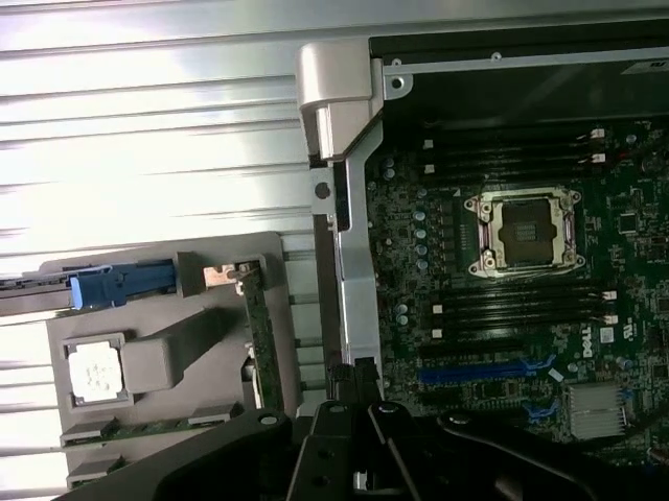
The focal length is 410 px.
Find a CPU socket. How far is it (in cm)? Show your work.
Pixel: (526, 224)
Endpoints: (479, 235), (574, 229)
Size in pixels = √((574 - 479)² + (235 - 229)²) = 95 px
Real size ≈ 8.3 cm
Depth = focal length · real size / size in pixels = 410 · 8.3 / 95 = 35.8 cm
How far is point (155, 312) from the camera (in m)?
0.363
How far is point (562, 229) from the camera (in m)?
0.351
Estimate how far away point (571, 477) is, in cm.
7.6
